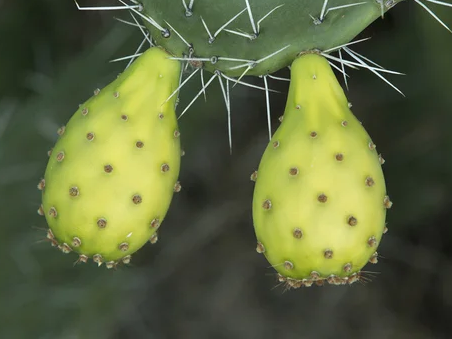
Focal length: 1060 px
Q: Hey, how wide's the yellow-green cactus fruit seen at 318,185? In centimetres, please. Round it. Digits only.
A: 4
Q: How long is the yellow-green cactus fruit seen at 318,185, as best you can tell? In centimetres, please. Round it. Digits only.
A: 6
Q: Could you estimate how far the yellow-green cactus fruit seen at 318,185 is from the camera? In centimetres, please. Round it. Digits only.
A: 29
